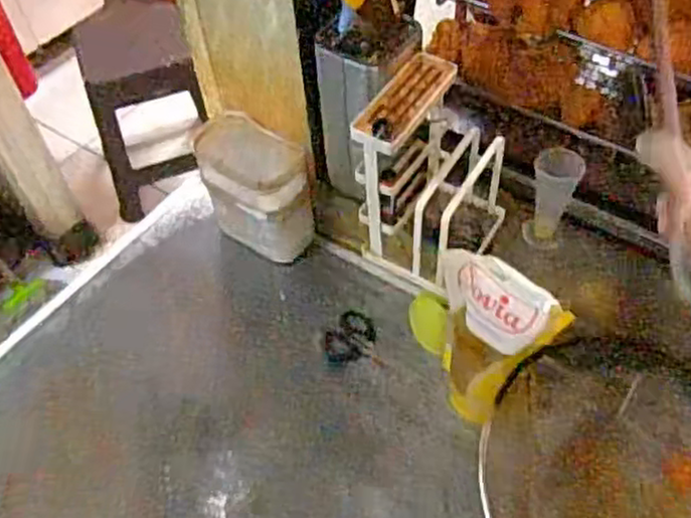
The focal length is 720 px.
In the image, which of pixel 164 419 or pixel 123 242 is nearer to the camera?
pixel 164 419

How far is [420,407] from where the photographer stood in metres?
0.845

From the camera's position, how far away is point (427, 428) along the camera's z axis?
32.78 inches

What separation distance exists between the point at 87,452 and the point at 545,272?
57.0 centimetres

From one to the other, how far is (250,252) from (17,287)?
1137mm

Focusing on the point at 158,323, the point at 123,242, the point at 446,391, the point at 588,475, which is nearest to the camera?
the point at 588,475

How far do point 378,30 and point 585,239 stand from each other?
343mm

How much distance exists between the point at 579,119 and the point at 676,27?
0.181 metres

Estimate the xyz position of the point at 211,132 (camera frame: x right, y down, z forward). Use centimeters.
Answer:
(-17.8, -17.0, 96.6)

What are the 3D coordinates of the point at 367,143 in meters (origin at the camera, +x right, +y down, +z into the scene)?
(0.022, -0.115, 0.710)

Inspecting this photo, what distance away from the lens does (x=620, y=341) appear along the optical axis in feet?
2.589

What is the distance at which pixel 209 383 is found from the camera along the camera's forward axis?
2.911 feet

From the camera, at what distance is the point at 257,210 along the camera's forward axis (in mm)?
907

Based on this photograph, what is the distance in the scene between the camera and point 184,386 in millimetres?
884

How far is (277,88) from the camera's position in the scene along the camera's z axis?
2.837 feet

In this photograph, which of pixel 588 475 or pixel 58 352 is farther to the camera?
pixel 58 352

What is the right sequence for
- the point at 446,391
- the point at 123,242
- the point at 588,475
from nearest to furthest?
1. the point at 588,475
2. the point at 446,391
3. the point at 123,242

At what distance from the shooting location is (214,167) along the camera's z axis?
36.82 inches

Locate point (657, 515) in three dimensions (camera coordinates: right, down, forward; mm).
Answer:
(316, 259, 724)

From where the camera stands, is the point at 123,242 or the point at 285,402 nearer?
the point at 285,402

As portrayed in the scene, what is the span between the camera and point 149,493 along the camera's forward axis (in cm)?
80.8

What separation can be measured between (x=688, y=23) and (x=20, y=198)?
1.579 metres

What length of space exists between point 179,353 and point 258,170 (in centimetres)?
24.6
